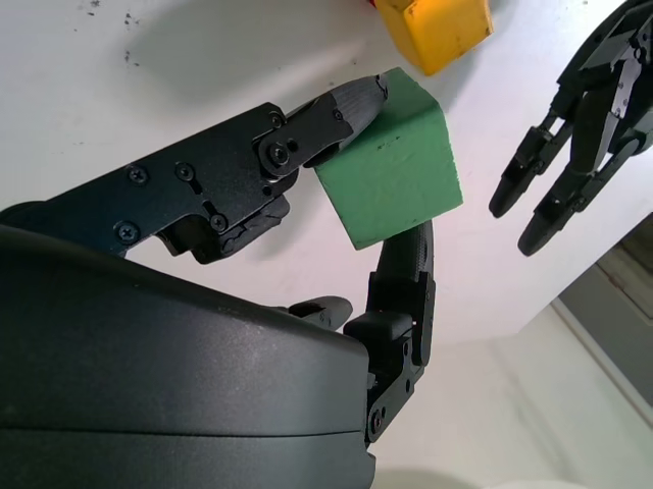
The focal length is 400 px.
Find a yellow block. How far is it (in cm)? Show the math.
Location: (432, 31)
Edges: (392, 37), (486, 37)
Apparent size = 486 − 392 = 94 px
True size ≈ 5.4 cm
Distance = focal length × true size / apparent size = 400 × 5.4 / 94 = 23.0 cm
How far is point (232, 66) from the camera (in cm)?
29.4
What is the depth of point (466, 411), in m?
0.771
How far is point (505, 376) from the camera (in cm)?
84.1
